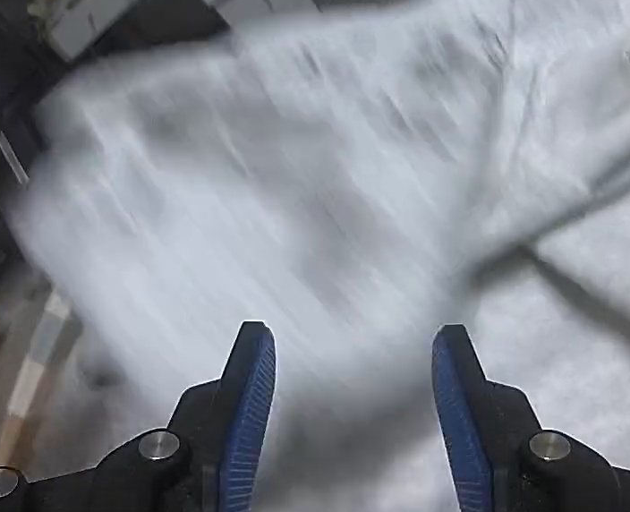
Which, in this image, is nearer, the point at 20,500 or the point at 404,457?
the point at 20,500

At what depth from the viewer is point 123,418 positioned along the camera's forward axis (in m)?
0.327

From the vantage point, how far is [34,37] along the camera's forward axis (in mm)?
1580

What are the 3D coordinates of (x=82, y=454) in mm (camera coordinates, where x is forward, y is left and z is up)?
(335, 158, -137)

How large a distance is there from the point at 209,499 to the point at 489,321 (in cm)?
15.5

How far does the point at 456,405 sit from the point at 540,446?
2.1 centimetres

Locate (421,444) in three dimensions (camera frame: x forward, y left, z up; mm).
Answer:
(190, -38, -69)

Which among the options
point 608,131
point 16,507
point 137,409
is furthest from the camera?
point 137,409

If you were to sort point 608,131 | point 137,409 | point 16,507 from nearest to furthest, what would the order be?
point 16,507 < point 608,131 < point 137,409

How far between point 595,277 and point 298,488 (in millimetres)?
138

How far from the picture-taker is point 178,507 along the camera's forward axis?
7.3cm

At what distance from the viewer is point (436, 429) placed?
19.1cm

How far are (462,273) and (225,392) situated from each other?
145 millimetres

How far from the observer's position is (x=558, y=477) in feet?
0.227

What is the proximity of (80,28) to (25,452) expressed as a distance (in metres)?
1.489

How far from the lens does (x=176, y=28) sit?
5.885 ft

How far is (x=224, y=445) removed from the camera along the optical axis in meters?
0.084

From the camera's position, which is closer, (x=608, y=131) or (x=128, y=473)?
(x=128, y=473)

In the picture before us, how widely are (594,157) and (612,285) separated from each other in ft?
0.175

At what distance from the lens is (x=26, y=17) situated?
1.563 metres

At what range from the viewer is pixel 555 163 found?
20.1 cm

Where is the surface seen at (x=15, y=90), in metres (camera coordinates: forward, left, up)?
(1.668, 1.060, 0.546)

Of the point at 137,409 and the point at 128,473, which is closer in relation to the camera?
the point at 128,473
